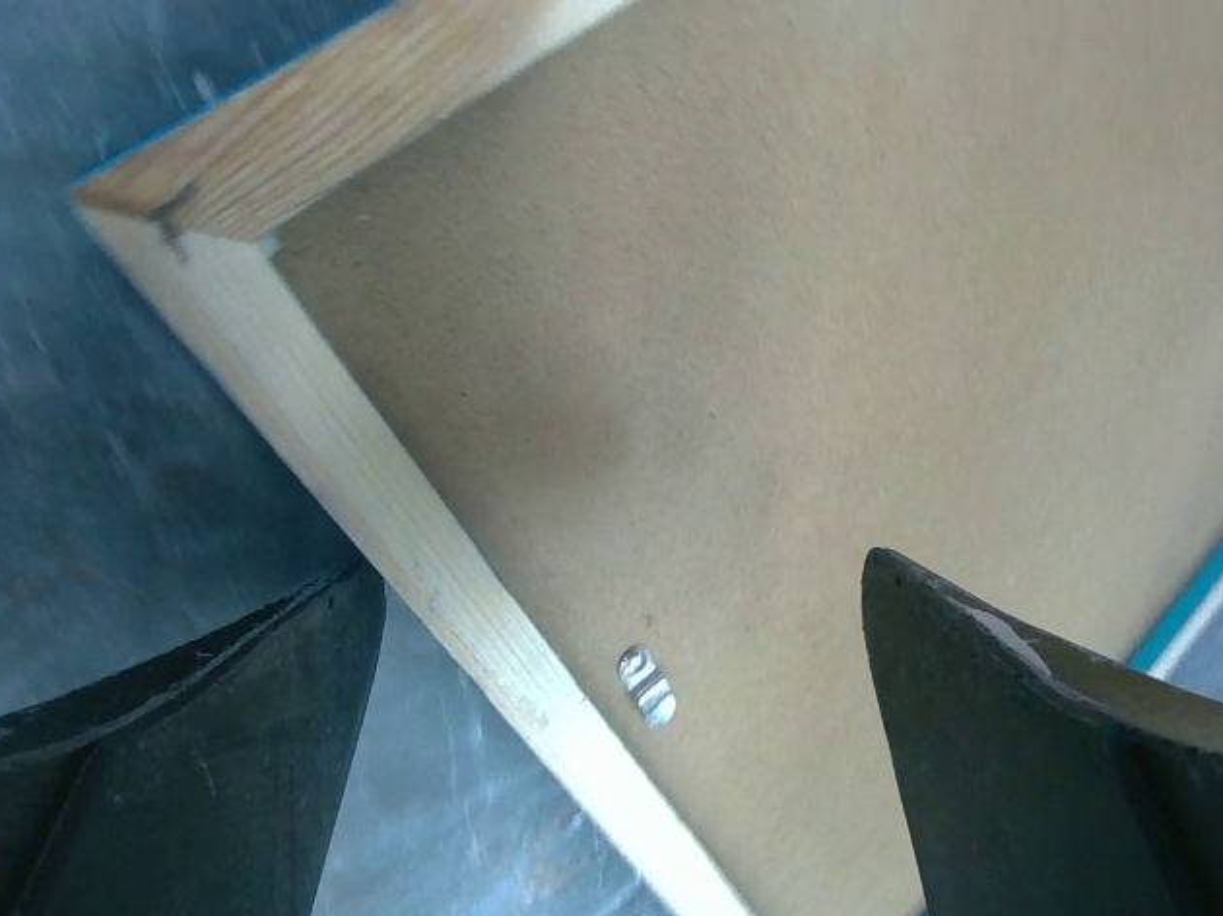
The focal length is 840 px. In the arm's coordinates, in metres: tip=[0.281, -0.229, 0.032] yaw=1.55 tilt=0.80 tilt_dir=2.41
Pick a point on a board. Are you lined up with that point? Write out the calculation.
Board: pixel (616, 583)
Where the gripper would land, going straight down: (546, 530)
Gap right in the picture ≈ 0.017 m
Gap up in the picture ≈ -0.017 m
Picture right, in the arm's axes = (cos(yaw), sin(yaw)) = (cos(1.55), sin(1.55)) = (0.021, 1.000)
Picture up, in the arm's axes = (-sin(yaw), cos(yaw)) = (-1.000, 0.021)
Move = gap right · picture right + gap up · picture up = 0.017 · (0.021, 1.000) + (-0.017) · (-1.000, 0.021) = (0.017, 0.017) m
Goal = tip + move = (0.281, -0.229) + (0.017, 0.017) = (0.298, -0.212) m
Length of the move = √(0.017² + 0.017²) = 0.024 m
Lined up (within 0.02 m)? 0.024 ≥ 0.02, so no
